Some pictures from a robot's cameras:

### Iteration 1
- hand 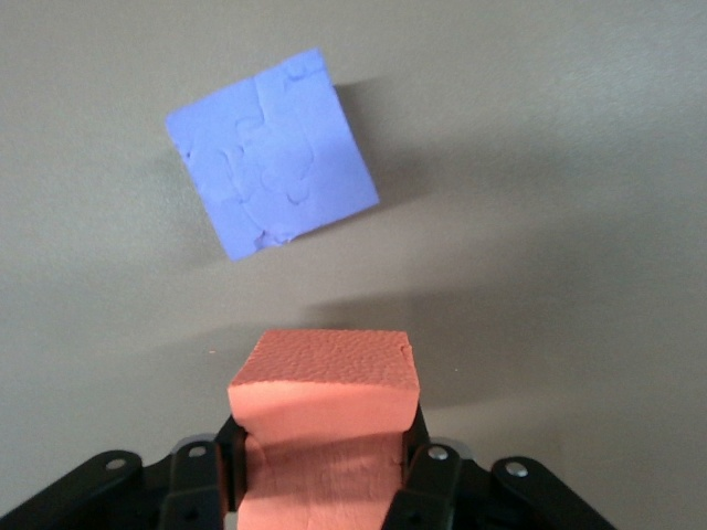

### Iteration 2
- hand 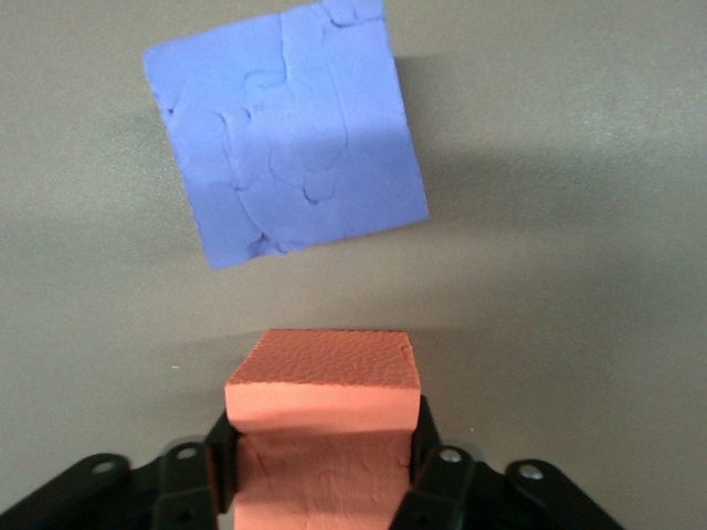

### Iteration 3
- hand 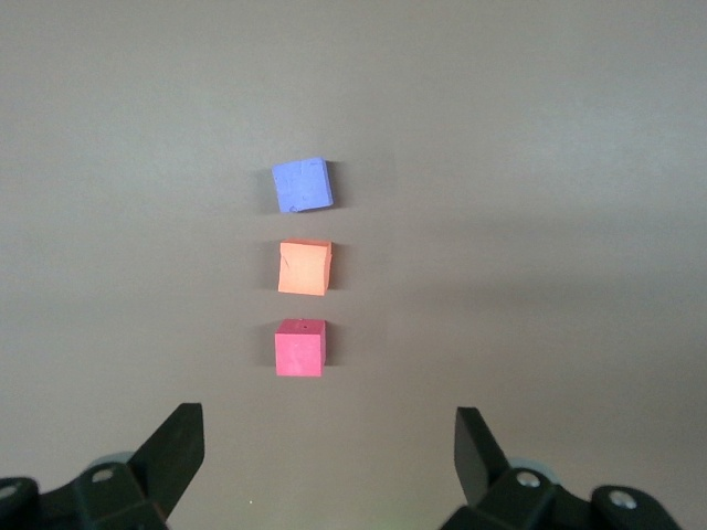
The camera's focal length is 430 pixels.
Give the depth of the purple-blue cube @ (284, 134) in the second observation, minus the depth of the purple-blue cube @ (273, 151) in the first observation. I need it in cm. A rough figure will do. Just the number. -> -5
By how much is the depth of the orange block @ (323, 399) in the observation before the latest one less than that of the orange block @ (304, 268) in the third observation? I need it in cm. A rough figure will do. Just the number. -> 41
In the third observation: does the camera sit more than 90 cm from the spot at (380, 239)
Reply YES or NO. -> NO
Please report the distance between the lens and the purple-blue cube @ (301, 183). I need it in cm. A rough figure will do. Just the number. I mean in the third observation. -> 52
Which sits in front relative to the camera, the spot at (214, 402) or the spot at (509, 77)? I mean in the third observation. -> spot at (509, 77)
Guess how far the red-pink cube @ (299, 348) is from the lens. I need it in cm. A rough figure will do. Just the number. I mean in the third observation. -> 56
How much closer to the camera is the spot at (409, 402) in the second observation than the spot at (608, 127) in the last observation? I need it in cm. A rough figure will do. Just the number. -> 42
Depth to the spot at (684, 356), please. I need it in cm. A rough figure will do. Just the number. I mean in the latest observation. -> 61
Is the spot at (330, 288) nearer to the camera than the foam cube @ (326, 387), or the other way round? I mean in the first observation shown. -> foam cube @ (326, 387)
